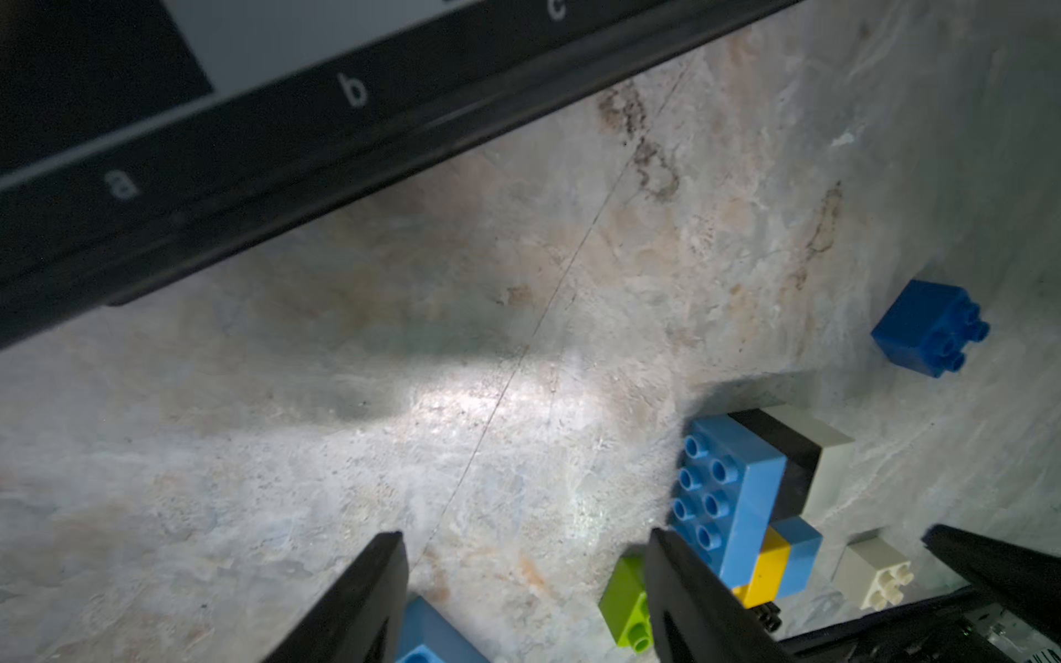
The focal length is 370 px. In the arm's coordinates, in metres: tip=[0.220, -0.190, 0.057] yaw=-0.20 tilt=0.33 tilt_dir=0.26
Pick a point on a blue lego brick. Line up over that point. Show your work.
Blue lego brick: pixel (731, 471)
Spot straight below the gripper: (485, 439)
Offset right in the picture ≈ 0.089 m
Offset up in the picture ≈ -0.013 m
Picture right, in the arm's axes = (cos(yaw), sin(yaw)) = (cos(-0.20), sin(-0.20)) = (0.980, -0.199)
Picture up, in the arm's axes = (-sin(yaw), cos(yaw)) = (0.199, 0.980)
Move = offset right * picture right + offset up * picture up = 0.089 * (0.980, -0.199) + (-0.013) * (0.199, 0.980) = (0.085, -0.030) m
Goal = tip + move = (0.220, -0.190) + (0.085, -0.030) = (0.305, -0.220) m
Distance to move = sqrt(0.085^2 + (-0.030)^2) = 0.090 m
Lined up already (within 0.02 m)? 0.090 >= 0.02, so no
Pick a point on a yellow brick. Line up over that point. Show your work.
Yellow brick: pixel (760, 592)
Spot straight below the gripper: (485, 439)
Offset right in the picture ≈ 0.122 m
Offset up in the picture ≈ -0.083 m
Picture right, in the arm's axes = (cos(yaw), sin(yaw)) = (cos(-0.20), sin(-0.20)) = (0.980, -0.199)
Picture up, in the arm's axes = (-sin(yaw), cos(yaw)) = (0.199, 0.980)
Move = offset right * picture right + offset up * picture up = 0.122 * (0.980, -0.199) + (-0.083) * (0.199, 0.980) = (0.103, -0.106) m
Goal = tip + move = (0.220, -0.190) + (0.103, -0.106) = (0.323, -0.296) m
Distance to move = sqrt(0.103^2 + (-0.106)^2) = 0.148 m
Lined up already (within 0.02 m)? 0.148 >= 0.02, so no
